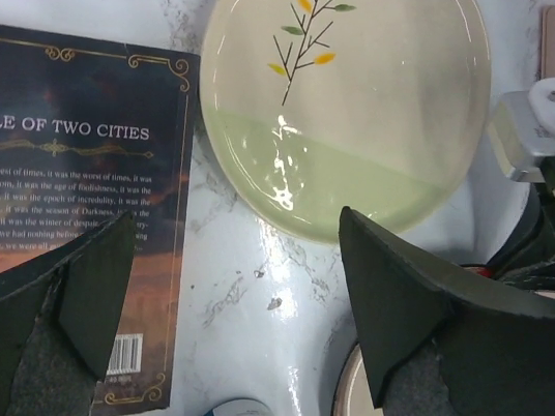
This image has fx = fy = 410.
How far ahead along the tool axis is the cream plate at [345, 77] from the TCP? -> 134 millimetres
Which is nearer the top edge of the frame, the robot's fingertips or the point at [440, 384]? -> the robot's fingertips
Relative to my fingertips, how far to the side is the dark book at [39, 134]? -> left 99 millimetres
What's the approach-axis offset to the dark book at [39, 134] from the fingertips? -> 62 millimetres
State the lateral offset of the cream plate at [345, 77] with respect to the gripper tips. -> right 71 millimetres
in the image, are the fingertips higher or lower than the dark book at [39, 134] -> lower
